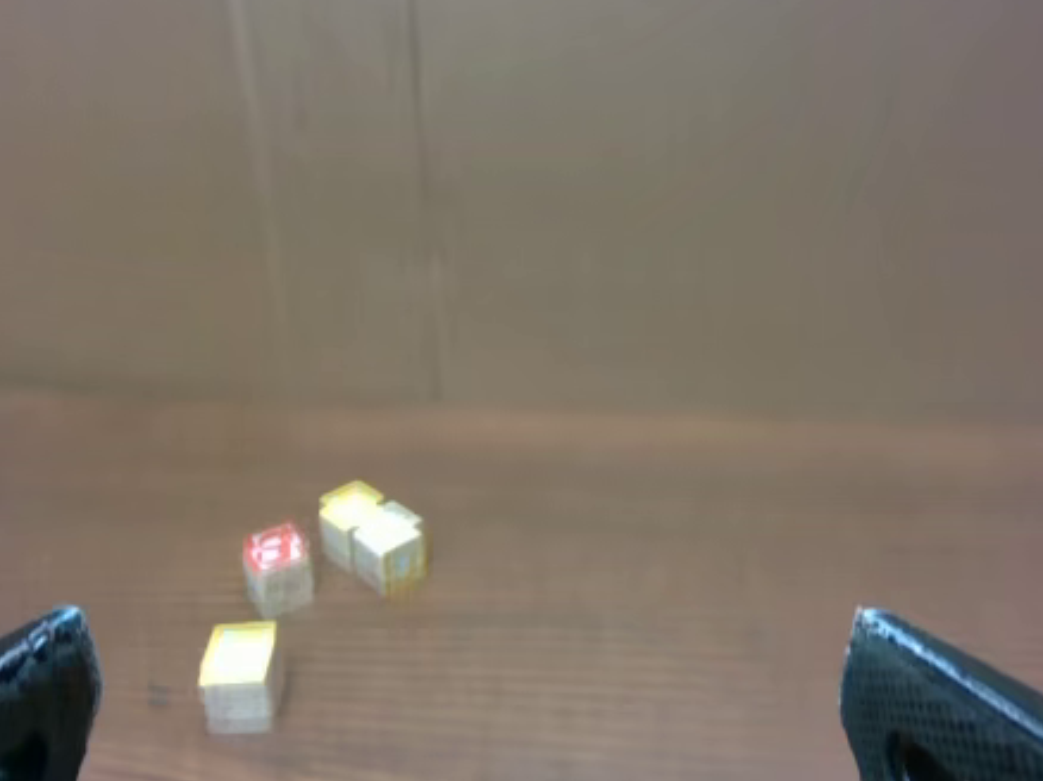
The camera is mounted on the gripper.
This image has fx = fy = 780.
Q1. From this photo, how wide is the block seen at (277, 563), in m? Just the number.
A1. 0.034

